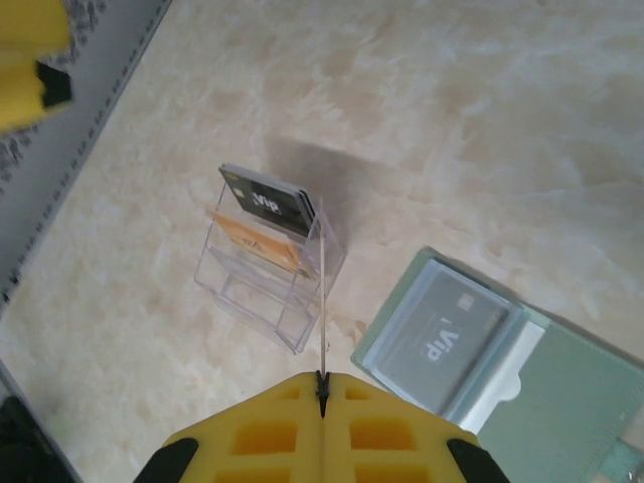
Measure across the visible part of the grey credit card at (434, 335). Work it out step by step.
Physical span ≈ 6.7 cm
Endpoints: (396, 309), (478, 364)
Span in the image = √((478 − 396)² + (364 − 309)²) = 99 px
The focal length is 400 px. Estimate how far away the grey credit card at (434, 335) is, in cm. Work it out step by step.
Depth = focal length × physical span ÷ span in the image = 400 × 6.7 ÷ 99 = 27.1 cm
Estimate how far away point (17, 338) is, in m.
0.53
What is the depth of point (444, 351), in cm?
27.1
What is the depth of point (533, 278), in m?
0.27
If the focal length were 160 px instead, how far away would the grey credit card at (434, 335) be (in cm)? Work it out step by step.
Depth = focal length × physical span ÷ span in the image = 160 × 6.7 ÷ 99 = 10.8 cm
